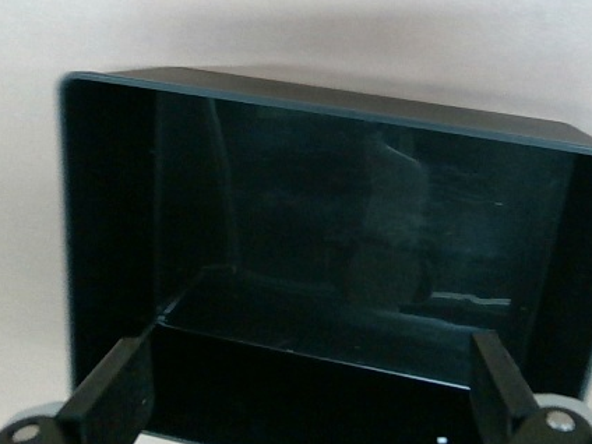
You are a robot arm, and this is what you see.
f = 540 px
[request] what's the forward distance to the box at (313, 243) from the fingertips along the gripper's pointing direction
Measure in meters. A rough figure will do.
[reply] 0.26 m
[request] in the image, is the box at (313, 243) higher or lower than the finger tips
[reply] higher
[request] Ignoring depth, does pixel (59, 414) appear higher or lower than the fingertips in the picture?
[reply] lower
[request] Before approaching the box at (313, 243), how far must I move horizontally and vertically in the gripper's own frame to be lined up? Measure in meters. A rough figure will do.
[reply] 0.01 m to the left; 0.05 m down
